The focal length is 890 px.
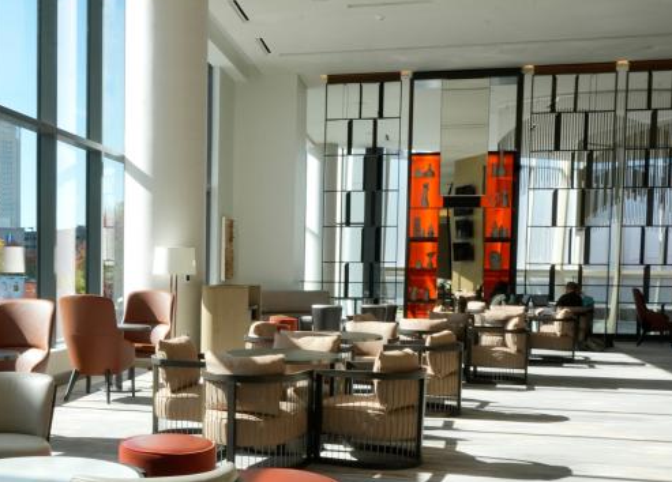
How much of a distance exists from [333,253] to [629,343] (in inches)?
231

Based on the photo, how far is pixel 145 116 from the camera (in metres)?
11.2

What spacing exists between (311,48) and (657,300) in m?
8.17

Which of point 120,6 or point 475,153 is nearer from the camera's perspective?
point 120,6

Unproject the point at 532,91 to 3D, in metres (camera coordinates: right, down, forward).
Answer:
(3.75, -2.86, 18.38)

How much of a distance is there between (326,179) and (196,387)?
39.2 ft

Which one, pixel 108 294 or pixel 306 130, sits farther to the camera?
pixel 306 130

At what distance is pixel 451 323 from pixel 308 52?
720 centimetres

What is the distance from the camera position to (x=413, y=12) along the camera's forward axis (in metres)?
14.3

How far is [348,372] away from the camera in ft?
19.5

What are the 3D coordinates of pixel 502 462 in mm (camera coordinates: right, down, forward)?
(1190, 1605, 6509)

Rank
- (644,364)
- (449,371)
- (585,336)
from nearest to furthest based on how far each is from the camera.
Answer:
(449,371) < (644,364) < (585,336)

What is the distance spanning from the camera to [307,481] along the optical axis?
365cm

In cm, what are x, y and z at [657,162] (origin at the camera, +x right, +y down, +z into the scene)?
(591, -140, 1777)

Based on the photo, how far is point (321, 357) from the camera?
20.9ft

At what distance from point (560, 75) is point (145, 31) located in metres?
9.63

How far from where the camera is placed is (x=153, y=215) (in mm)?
11189

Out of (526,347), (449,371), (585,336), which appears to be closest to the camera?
(449,371)

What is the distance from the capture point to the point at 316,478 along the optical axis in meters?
3.71

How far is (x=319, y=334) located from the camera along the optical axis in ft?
25.2

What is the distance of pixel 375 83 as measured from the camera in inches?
725

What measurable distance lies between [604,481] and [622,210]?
491 inches

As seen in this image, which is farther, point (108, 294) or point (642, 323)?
point (642, 323)
